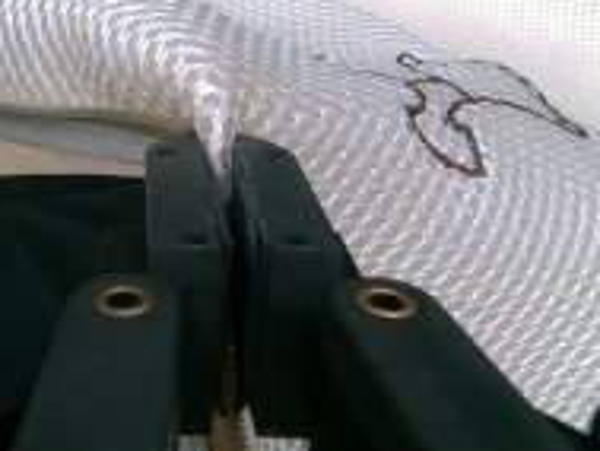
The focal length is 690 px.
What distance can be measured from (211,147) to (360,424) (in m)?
0.060

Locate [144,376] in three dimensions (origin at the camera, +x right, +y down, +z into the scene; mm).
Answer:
(-14, 14, 62)

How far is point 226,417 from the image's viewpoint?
88 millimetres

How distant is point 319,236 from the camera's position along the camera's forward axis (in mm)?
83

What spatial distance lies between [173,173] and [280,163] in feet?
0.054

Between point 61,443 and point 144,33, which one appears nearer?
point 61,443

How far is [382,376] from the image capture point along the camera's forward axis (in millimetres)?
65

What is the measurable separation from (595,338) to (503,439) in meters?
0.132

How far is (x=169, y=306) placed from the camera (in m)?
0.072

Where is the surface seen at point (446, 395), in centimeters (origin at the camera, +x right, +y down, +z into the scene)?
(1.2, 1.4, 6.4)

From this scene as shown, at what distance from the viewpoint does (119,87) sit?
5.16 inches

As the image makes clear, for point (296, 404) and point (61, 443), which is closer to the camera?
point (61, 443)

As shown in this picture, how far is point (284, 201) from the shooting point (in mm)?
90

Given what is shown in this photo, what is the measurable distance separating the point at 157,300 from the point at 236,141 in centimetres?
4.8

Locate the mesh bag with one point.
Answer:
[515, 217]

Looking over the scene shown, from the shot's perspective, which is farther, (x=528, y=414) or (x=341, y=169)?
(x=341, y=169)

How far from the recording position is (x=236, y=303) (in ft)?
0.295

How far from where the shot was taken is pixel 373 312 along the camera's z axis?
7.4cm
